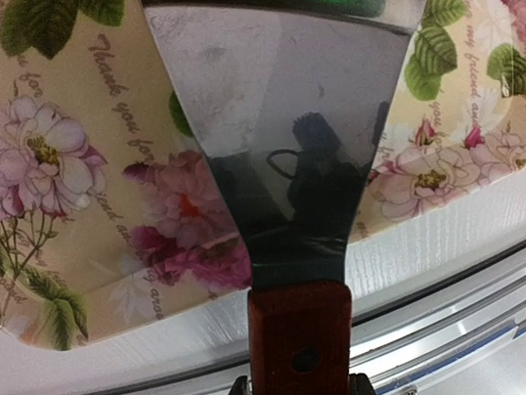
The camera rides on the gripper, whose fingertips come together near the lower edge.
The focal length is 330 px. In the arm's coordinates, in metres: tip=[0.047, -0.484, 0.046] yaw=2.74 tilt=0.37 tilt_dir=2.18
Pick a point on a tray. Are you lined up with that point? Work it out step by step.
Tray: pixel (119, 238)
Spot straight below the gripper: (304, 391)
Gap right in the image ≈ -0.045 m
Gap up in the image ≈ 0.041 m
Image right, in the arm's axes = (cos(yaw), sin(yaw)) = (cos(2.74), sin(2.74)) = (-0.920, 0.391)
Image up, in the arm's axes = (-sin(yaw), cos(yaw)) = (-0.391, -0.920)
Move = gap right × image right + gap up × image up = -0.045 × (-0.920, 0.391) + 0.041 × (-0.391, -0.920) = (0.025, -0.055) m
Target = tip + move = (0.047, -0.484) + (0.025, -0.055) = (0.072, -0.539) m
Distance to move = √(0.025² + (-0.055)²) = 0.060 m
Lined up (within 0.02 m)? 0.060 ≥ 0.02, so no
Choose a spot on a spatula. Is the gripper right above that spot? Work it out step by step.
Spatula: pixel (284, 91)
Spot straight below the gripper: (304, 391)
Gap right in the image ≈ 0.003 m
Gap up in the image ≈ 0.082 m
Image right, in the arm's axes = (cos(yaw), sin(yaw)) = (cos(2.74), sin(2.74)) = (-0.920, 0.391)
Image up, in the arm's axes = (-sin(yaw), cos(yaw)) = (-0.391, -0.920)
Move = gap right × image right + gap up × image up = 0.003 × (-0.920, 0.391) + 0.082 × (-0.391, -0.920) = (-0.035, -0.074) m
Target = tip + move = (0.047, -0.484) + (-0.035, -0.074) = (0.012, -0.558) m
Distance to move = √((-0.035)² + (-0.074)²) = 0.082 m
Lined up (within 0.02 m)? 0.082 ≥ 0.02, so no
